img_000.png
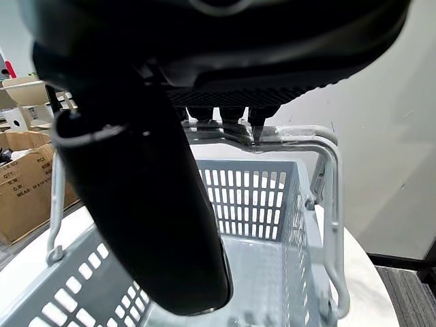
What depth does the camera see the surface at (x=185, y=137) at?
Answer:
63 mm.
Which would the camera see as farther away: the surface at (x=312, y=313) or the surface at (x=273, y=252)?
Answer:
The surface at (x=273, y=252).
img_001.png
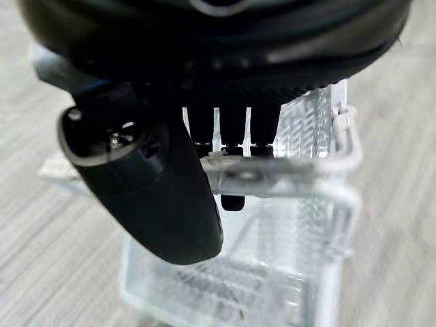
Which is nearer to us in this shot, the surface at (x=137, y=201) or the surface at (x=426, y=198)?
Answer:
The surface at (x=137, y=201).
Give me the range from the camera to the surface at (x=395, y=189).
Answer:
677 mm.
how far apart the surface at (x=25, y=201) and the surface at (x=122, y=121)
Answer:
1089 mm.
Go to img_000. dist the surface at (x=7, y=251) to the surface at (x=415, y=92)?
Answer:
1738 mm.
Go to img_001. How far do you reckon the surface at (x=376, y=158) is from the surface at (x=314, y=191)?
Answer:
808 mm.
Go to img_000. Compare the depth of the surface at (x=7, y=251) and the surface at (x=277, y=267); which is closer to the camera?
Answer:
The surface at (x=277, y=267).
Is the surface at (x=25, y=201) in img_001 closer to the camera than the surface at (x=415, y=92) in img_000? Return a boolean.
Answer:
False
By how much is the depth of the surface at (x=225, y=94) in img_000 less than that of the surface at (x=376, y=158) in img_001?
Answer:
671 mm.
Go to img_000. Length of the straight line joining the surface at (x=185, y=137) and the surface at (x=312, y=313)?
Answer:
174 mm.
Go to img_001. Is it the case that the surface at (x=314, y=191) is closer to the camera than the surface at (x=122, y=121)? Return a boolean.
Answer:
False
